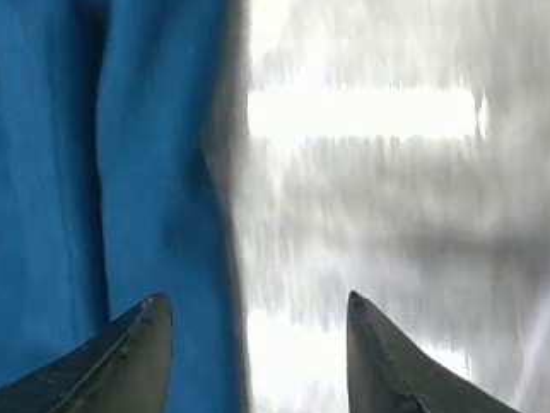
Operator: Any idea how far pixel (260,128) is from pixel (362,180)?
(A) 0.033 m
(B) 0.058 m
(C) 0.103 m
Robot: A
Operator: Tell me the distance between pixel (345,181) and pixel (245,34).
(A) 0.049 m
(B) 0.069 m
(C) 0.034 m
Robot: A
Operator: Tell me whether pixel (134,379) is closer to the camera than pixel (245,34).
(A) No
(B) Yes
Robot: B
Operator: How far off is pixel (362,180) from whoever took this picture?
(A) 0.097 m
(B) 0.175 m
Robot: B
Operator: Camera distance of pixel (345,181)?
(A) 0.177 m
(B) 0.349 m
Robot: A
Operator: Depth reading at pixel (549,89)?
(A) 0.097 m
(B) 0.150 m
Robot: B
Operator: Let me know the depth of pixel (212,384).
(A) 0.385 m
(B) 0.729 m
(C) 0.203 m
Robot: C
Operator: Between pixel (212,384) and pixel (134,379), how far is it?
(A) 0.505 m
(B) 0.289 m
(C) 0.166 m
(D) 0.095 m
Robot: D
